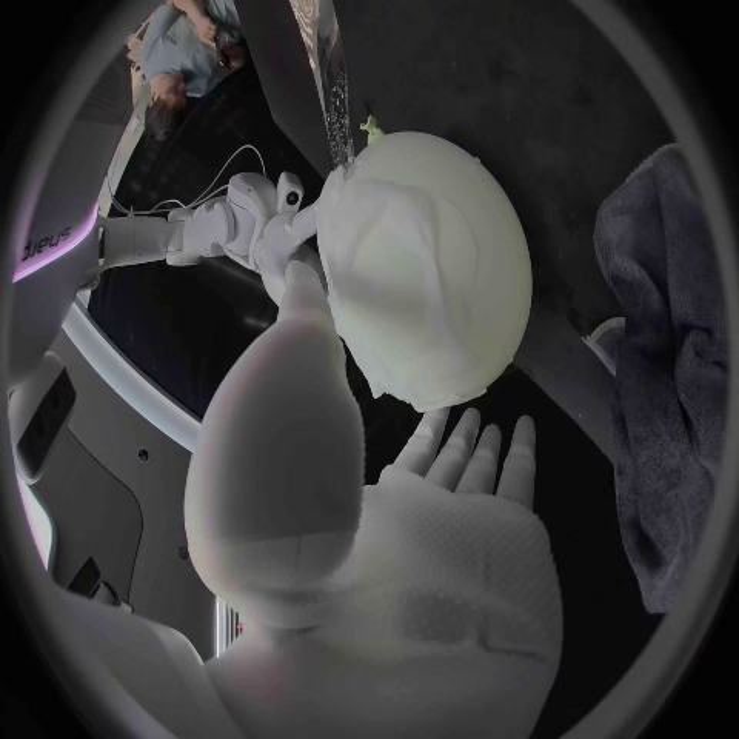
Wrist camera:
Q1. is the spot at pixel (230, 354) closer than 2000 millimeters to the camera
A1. yes

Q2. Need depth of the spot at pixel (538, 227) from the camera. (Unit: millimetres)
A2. 108 millimeters

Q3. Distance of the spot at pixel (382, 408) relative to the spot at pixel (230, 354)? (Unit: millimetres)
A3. 1003 millimeters

